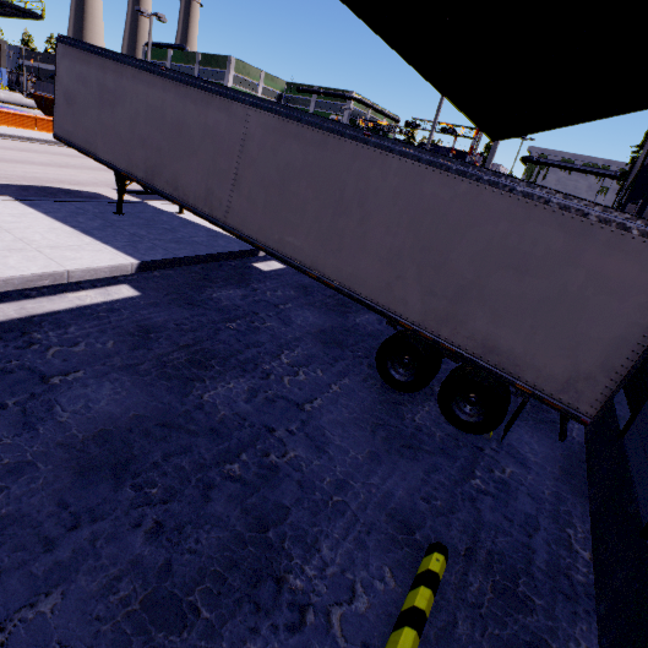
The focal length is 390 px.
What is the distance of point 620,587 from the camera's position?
4047 millimetres

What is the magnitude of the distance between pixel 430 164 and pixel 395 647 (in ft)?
19.5

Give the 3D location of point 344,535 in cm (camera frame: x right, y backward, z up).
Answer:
(22, -449, -231)

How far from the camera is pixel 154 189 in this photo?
9496 millimetres

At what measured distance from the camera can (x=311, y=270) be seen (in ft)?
25.3

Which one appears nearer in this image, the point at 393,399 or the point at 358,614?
the point at 358,614

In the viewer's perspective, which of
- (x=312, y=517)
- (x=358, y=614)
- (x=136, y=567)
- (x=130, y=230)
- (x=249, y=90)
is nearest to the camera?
(x=136, y=567)

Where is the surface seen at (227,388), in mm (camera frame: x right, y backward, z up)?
(-1499, -6035, -973)

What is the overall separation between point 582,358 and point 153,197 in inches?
607

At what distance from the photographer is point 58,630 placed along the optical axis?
3.01m

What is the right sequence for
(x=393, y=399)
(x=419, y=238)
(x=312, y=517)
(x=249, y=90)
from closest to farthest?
(x=312, y=517)
(x=419, y=238)
(x=393, y=399)
(x=249, y=90)

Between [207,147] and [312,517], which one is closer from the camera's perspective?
[312,517]

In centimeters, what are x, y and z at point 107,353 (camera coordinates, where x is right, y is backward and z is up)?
(-332, -588, -43)

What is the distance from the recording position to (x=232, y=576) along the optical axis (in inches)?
148

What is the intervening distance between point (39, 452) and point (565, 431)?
7.12 m

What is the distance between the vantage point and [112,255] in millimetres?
7838

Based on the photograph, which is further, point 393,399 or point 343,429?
point 393,399

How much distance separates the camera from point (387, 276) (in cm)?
695

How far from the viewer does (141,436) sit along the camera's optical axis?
4.76m

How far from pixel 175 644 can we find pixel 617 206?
66.0 feet

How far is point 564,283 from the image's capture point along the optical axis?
565 cm

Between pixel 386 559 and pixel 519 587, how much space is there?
1.57m

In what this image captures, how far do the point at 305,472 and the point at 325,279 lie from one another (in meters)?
3.71
